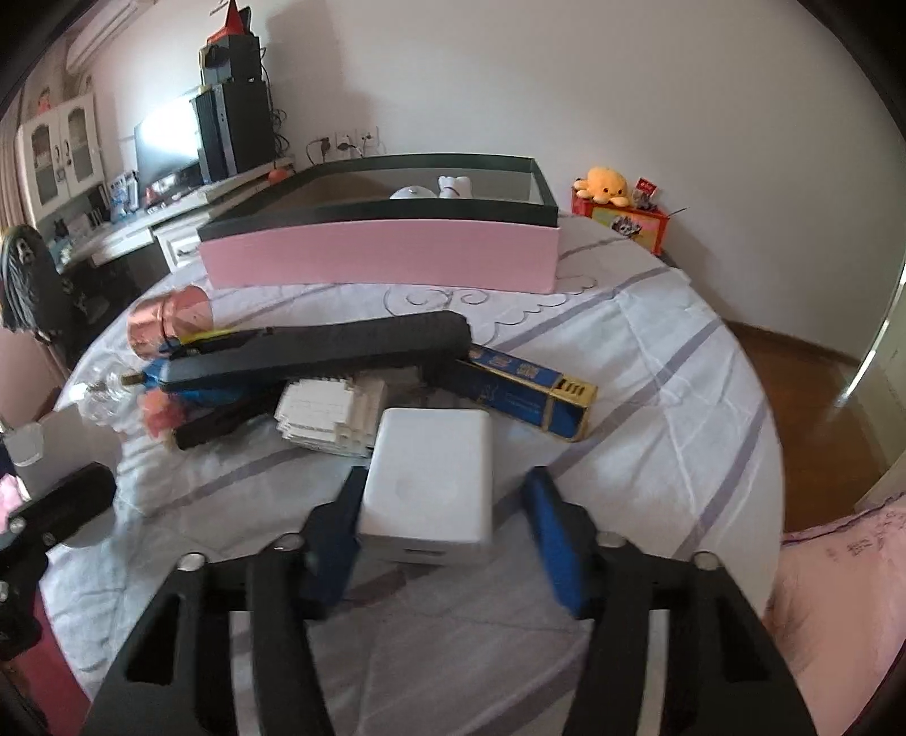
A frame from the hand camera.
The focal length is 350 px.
What's the minimum gripper opening that fits around the white charger @ (426, 504) in centimeters?

4 cm

How far is the white charger @ (426, 504) from me, looking through this camera in centimeters?

9 cm

